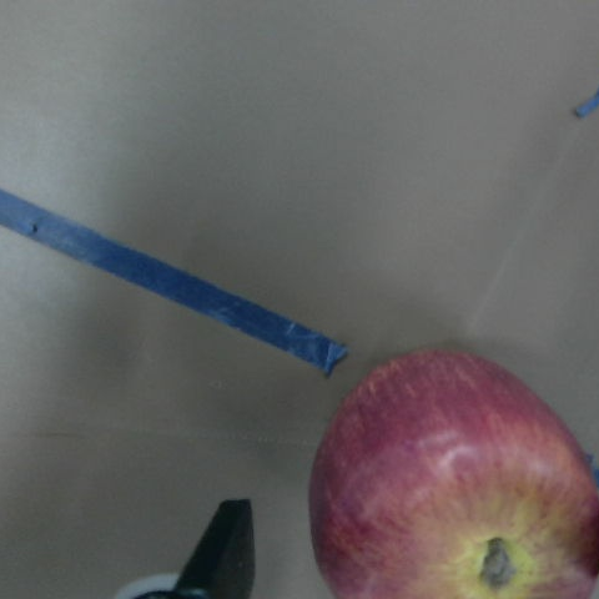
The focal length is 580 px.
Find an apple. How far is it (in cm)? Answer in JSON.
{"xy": [453, 489], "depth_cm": 12.9}
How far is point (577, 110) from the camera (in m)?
0.172
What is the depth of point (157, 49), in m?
0.162
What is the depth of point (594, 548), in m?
0.137
